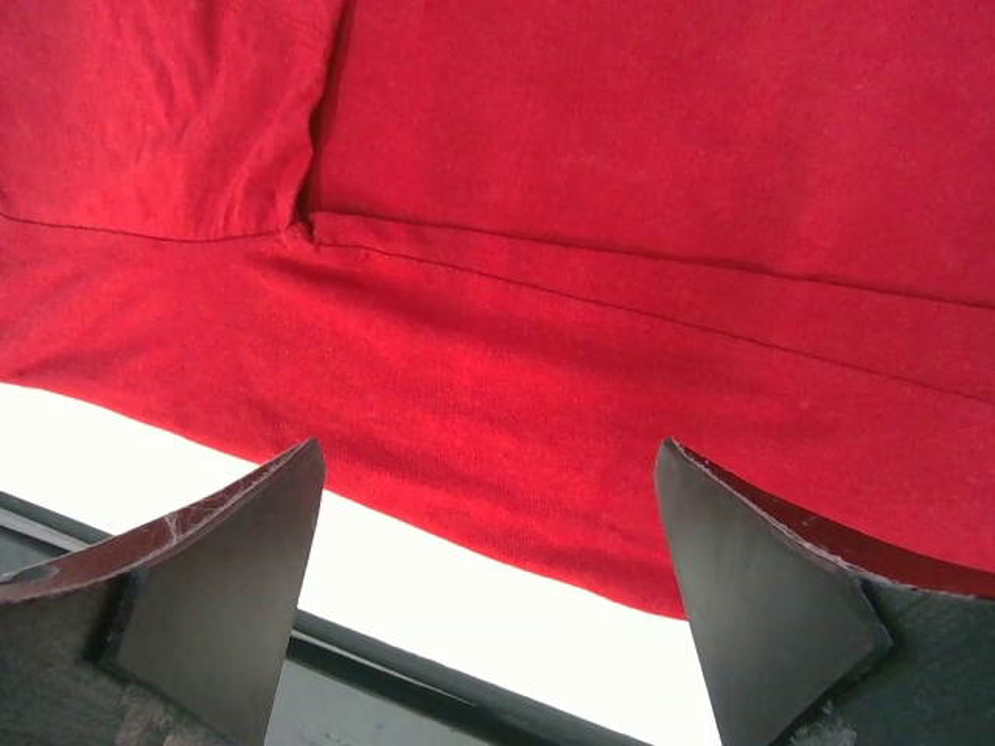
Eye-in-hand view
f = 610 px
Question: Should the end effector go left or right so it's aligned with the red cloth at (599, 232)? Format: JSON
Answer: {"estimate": "right"}

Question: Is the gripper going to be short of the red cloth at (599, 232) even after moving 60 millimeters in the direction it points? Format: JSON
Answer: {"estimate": true}

